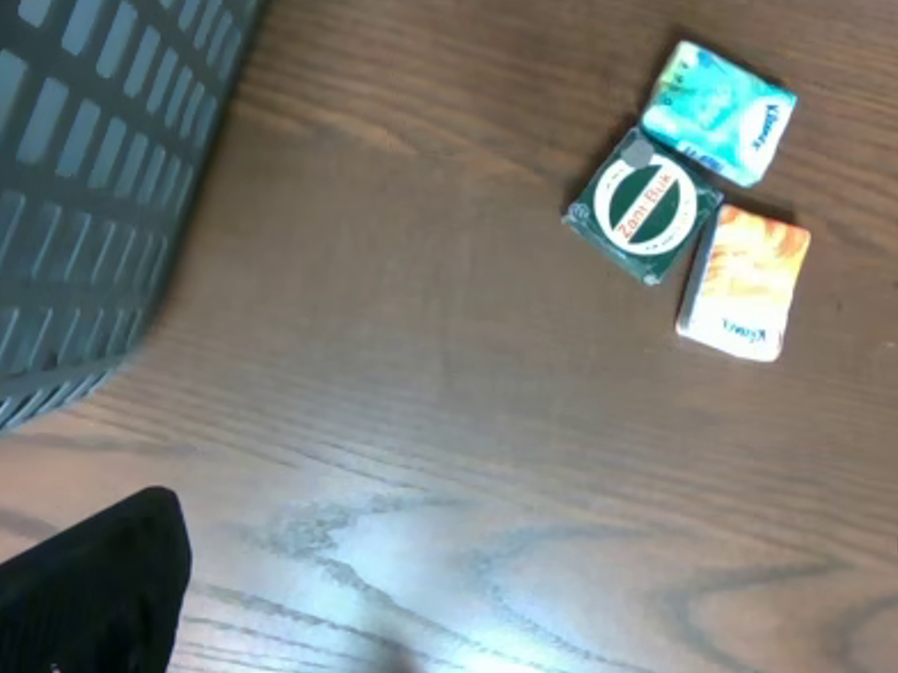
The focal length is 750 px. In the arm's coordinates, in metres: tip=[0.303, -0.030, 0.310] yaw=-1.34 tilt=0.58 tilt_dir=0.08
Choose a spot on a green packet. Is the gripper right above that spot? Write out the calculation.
Green packet: at (642, 209)
Where the gripper would land: (477, 395)
Error right in the image ≈ 0.084 m
Error up in the image ≈ 0.101 m
Image right, in the arm's axes = (cos(yaw), sin(yaw)) = (cos(-1.34), sin(-1.34)) = (0.229, -0.973)
Image up, in the arm's axes = (-sin(yaw), cos(yaw)) = (0.973, 0.229)
Move = error right × image right + error up × image up = 0.084 × (0.229, -0.973) + 0.101 × (0.973, 0.229) = (0.118, -0.059) m
Target = tip + move = (0.303, -0.030) + (0.118, -0.059) = (0.421, -0.089) m
Length of the move = √(0.118² + (-0.059)²) = 0.132 m
Lined up (within 0.02 m)? 0.132 ≥ 0.02, so no
